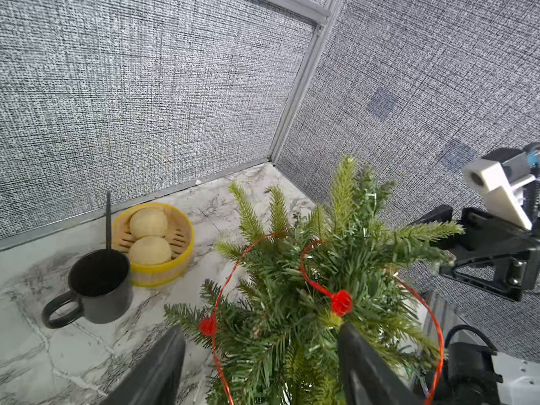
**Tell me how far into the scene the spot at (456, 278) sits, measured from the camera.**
Roughly 27.6 centimetres

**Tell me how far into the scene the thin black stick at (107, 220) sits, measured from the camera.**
Roughly 34.1 centimetres

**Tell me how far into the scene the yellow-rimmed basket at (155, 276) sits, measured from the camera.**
Roughly 41.8 centimetres

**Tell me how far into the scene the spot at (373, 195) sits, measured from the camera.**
Roughly 22.0 centimetres

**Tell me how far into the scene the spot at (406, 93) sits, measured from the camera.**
Roughly 64.2 centimetres

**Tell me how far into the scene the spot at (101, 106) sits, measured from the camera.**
Roughly 41.3 centimetres

